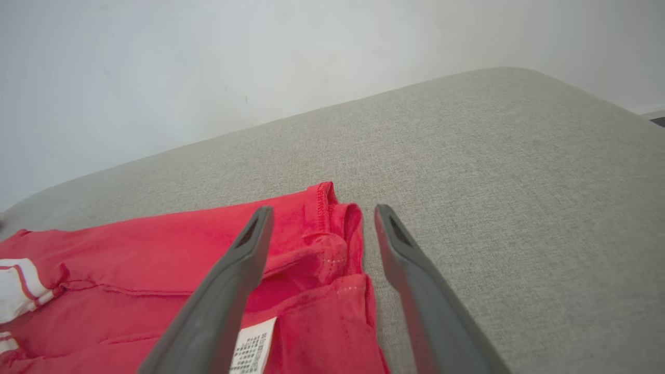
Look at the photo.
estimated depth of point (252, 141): 360 millimetres
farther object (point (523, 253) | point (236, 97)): point (236, 97)
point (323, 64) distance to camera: 532 millimetres
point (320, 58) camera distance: 525 millimetres
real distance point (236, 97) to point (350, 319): 580 millimetres
